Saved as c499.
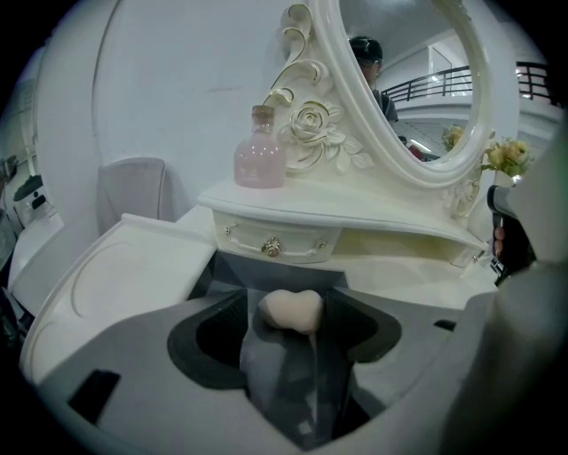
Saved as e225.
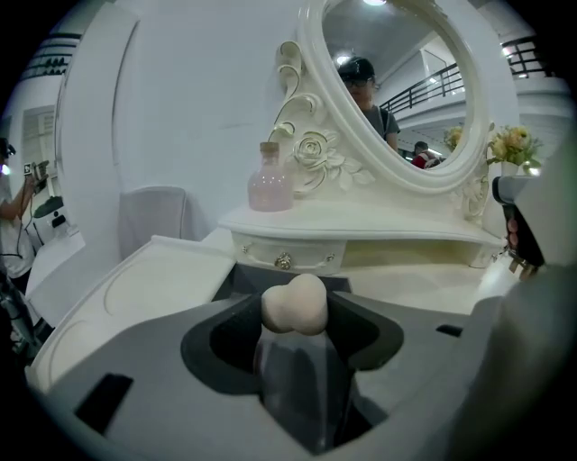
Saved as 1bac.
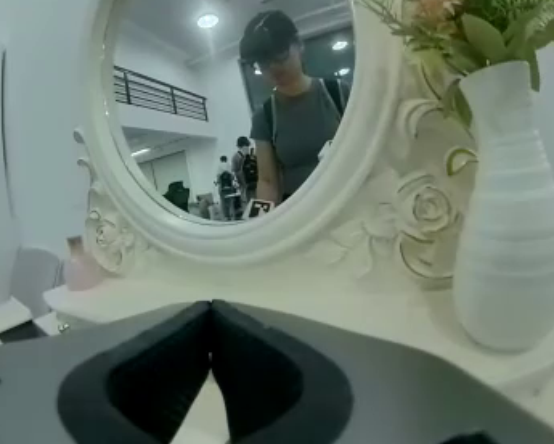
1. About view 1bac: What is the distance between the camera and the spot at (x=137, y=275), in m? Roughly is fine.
0.40 m
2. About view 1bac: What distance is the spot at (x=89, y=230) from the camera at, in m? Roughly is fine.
0.40 m
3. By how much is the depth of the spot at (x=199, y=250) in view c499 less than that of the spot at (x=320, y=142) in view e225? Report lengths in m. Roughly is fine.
0.11 m
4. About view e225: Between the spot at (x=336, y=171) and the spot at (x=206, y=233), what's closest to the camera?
the spot at (x=336, y=171)
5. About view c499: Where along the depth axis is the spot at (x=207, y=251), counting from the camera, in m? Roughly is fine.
0.10 m
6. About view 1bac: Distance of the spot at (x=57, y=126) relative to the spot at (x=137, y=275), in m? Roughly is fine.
0.48 m
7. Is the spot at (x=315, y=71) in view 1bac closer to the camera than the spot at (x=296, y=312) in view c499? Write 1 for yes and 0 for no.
0
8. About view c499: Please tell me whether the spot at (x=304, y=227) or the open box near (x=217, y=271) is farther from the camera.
the spot at (x=304, y=227)
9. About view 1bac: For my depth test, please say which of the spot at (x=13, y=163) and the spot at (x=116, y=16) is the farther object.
the spot at (x=13, y=163)
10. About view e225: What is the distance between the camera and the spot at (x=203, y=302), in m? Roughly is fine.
0.09 m
